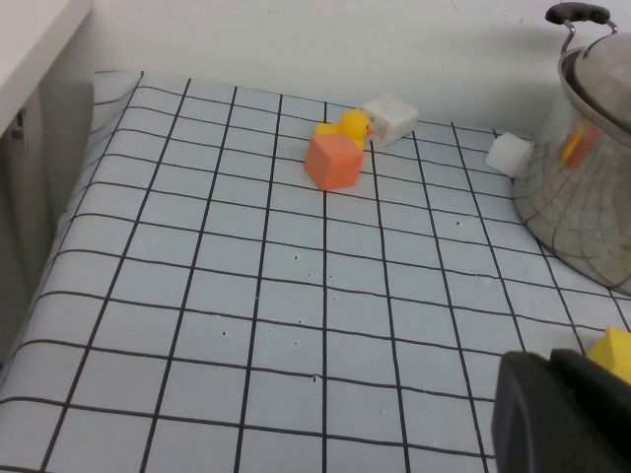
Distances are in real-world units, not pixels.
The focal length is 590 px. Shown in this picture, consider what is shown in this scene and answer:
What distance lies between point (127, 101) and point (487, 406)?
0.45 m

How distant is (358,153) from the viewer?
21.22 inches

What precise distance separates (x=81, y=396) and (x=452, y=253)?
1.055ft

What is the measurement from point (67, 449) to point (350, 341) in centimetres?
19.2

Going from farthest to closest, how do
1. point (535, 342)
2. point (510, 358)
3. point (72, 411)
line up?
1. point (535, 342)
2. point (72, 411)
3. point (510, 358)

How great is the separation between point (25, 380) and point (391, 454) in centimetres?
22.0

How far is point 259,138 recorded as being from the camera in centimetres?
60.4

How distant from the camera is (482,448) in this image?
0.38 meters

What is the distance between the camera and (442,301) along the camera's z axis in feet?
1.55

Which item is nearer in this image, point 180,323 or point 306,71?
point 180,323

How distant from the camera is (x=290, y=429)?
0.36 m

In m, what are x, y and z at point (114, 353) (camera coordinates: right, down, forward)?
(-0.123, 0.068, 0.375)

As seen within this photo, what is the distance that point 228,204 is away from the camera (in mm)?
511

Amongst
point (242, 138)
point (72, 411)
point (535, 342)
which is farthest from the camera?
point (242, 138)

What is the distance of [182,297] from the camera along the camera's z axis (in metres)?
0.42

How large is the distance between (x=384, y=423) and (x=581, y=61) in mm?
362

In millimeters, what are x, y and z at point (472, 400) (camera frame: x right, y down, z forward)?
(109, 105, 404)

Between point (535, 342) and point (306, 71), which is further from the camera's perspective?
point (306, 71)

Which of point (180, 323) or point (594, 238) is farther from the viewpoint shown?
point (594, 238)

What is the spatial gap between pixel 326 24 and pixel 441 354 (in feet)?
1.28

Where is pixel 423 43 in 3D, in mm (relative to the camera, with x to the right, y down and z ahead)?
(123, -222, 659)

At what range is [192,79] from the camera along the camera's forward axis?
67.7 cm

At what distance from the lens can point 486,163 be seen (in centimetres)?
65.0
